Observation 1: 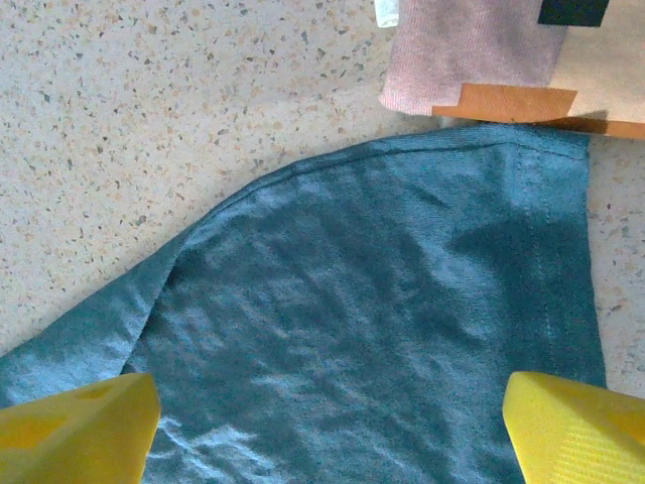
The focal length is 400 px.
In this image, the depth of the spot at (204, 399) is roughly 20cm.
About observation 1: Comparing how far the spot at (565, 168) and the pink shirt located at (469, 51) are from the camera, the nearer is the pink shirt located at (469, 51).
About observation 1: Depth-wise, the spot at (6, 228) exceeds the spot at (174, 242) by 3cm.
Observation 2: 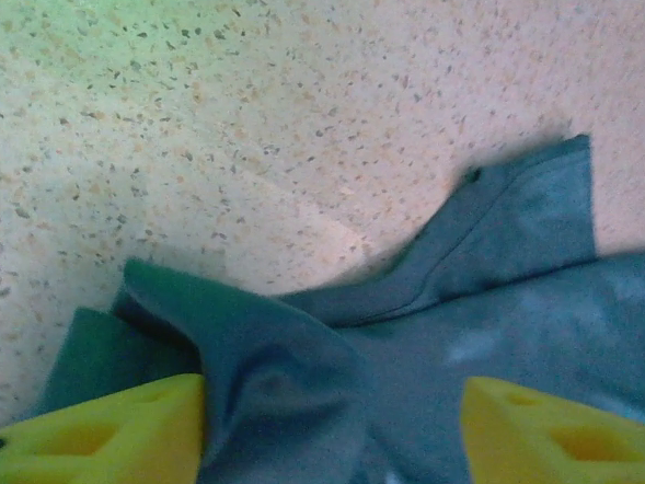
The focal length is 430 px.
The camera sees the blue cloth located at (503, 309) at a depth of 22cm.
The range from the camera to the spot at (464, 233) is 21cm.
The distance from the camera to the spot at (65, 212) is 14cm.
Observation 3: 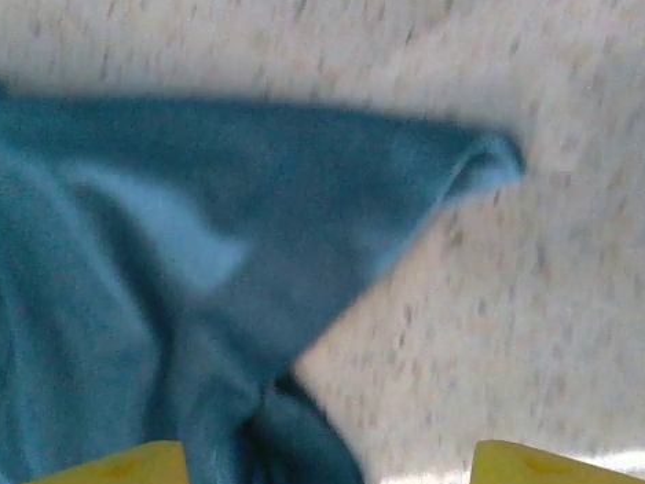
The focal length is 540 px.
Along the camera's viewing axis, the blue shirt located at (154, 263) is 18cm out.
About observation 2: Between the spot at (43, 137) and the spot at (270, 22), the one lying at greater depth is the spot at (270, 22).
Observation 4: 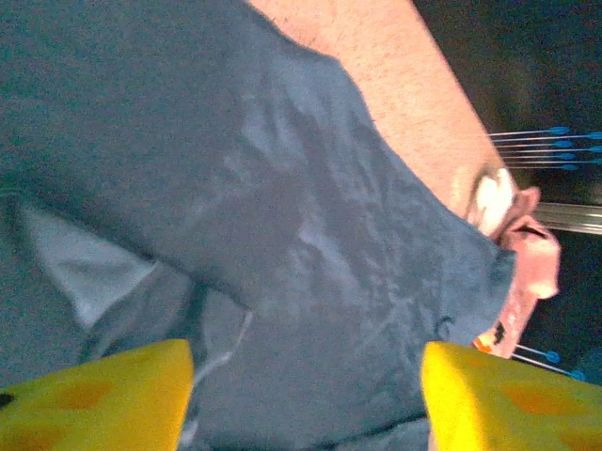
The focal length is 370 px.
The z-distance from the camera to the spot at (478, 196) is 49cm.
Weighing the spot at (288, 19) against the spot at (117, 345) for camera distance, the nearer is the spot at (117, 345).
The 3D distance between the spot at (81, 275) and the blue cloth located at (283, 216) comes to 13cm.
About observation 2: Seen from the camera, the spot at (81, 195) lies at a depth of 14cm.
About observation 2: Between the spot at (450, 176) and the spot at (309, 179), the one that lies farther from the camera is the spot at (450, 176).
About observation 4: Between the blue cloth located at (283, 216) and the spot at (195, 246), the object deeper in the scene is the blue cloth located at (283, 216).
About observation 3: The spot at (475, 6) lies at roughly 13cm from the camera.
